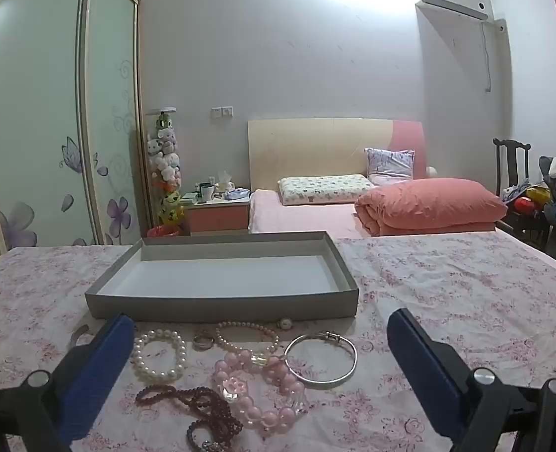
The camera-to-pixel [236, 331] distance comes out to 0.31m.
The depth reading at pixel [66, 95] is 1.21m.
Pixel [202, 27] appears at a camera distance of 2.03m.
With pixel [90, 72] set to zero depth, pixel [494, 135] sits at 1.00m.
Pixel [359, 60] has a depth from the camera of 2.18m.
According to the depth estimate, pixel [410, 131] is 2.29m from the camera.
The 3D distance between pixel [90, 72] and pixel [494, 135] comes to 3.43m.
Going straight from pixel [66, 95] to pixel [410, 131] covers 2.46m.
